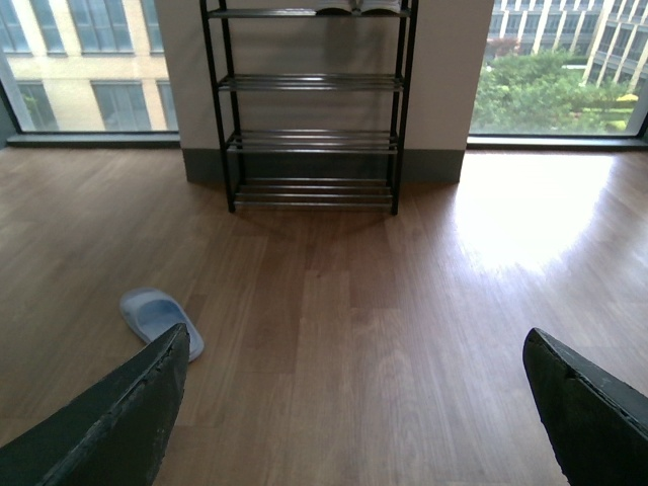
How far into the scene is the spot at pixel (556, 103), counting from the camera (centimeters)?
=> 160.4 cm
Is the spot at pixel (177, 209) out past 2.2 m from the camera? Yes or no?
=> no
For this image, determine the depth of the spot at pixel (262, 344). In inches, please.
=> 29.6 in
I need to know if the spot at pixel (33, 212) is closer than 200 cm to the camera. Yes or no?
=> yes
